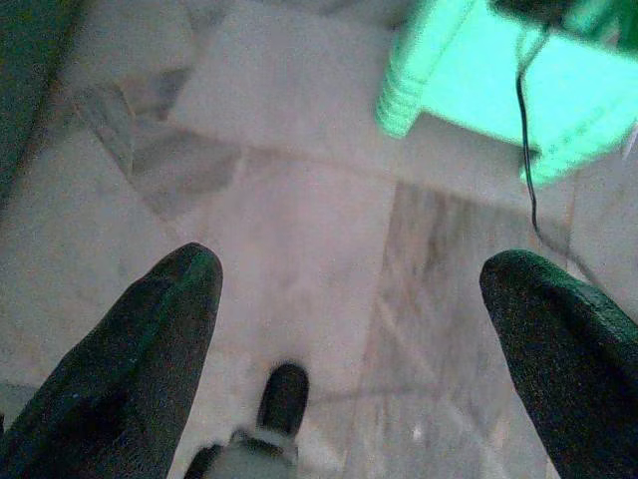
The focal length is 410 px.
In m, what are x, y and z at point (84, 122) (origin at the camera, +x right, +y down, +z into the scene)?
(-0.446, -0.215, 0.761)

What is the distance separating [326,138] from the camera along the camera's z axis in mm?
741

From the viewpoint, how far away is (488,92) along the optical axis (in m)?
0.54

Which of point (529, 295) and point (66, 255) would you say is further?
point (66, 255)

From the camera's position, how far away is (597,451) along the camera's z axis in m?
0.07

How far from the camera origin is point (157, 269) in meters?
0.09

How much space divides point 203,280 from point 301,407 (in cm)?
60.5

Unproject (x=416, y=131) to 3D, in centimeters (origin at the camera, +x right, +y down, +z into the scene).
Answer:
(17.9, -19.3, 74.5)

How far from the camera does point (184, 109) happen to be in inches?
29.78

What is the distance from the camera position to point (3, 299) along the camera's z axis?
2.247 ft

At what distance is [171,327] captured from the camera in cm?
7.0

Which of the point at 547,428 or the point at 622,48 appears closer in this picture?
the point at 547,428

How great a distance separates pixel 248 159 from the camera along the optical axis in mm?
733

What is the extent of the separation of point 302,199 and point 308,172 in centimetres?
5.1

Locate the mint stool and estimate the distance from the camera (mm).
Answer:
(487,91), 542 mm

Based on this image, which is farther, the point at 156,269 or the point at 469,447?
the point at 469,447

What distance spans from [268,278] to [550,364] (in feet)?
2.09

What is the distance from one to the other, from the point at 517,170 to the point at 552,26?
346mm
